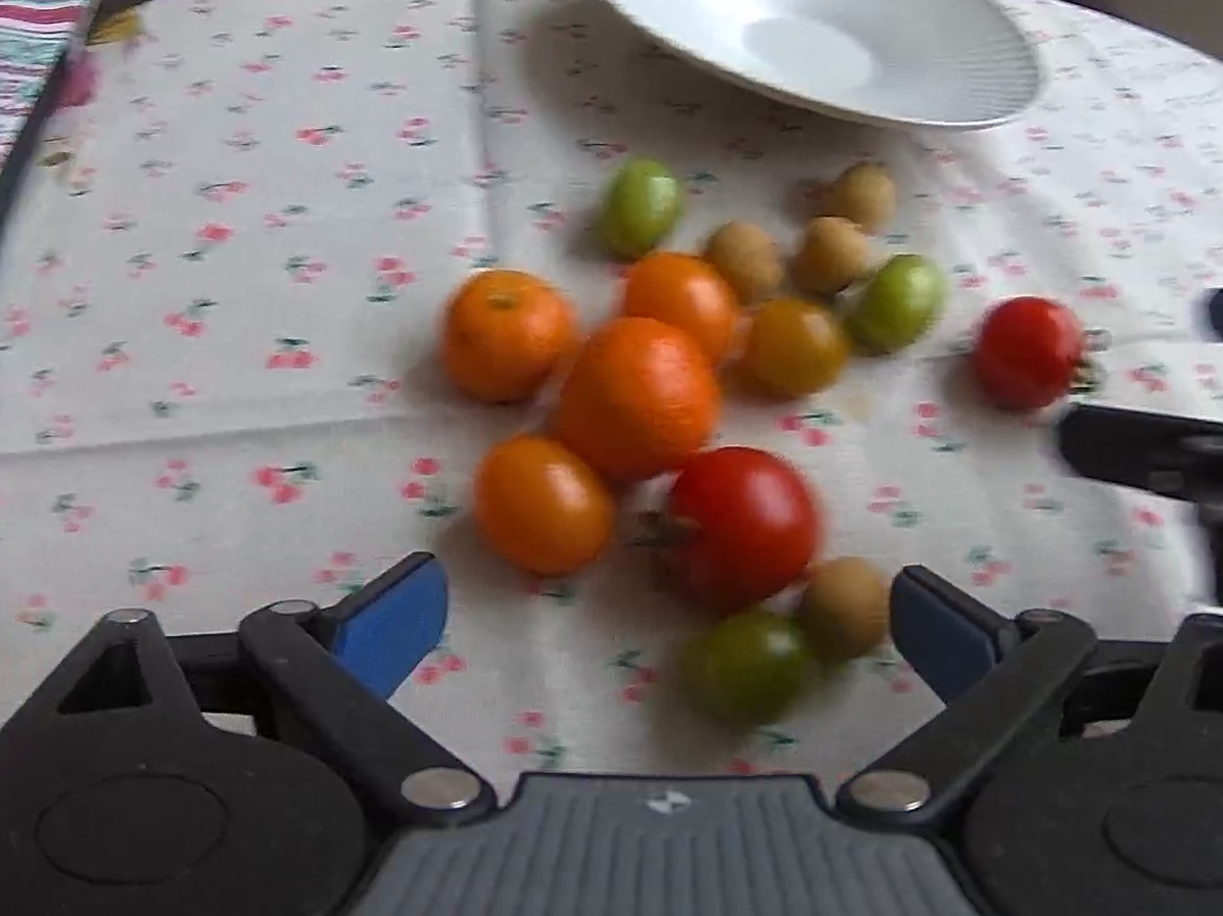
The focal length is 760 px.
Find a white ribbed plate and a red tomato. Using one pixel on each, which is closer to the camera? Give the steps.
White ribbed plate: at (814, 12), depth ≈ 35.1 cm
Red tomato: at (743, 528), depth ≈ 17.2 cm
Comparison: 17.2 < 35.1
Closer: red tomato
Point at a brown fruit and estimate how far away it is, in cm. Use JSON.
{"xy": [845, 620], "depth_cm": 17.2}
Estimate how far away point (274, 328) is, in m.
0.22
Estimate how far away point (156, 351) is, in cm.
20.7
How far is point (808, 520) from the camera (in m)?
0.18
